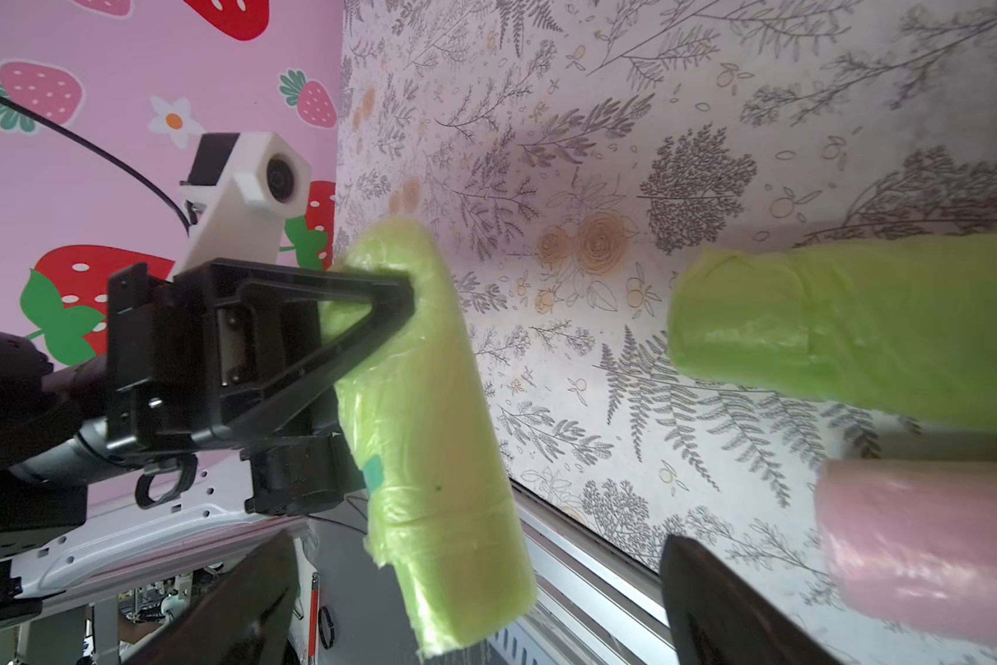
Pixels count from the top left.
If objects in the photo were listed from top to bottom, which of the pink roll at <930, 530> or the light green roll at <417, 426> would come later?
Answer: the pink roll
Explaining to a person looking back at the camera: is the light green roll at <417, 426> on their right or left relative to the pink roll at <930, 530>?
Answer: right
Would 'it's to the left of the light green roll at <417, 426>' be a correct hint for locating the pink roll at <930, 530> in this photo?
Answer: no
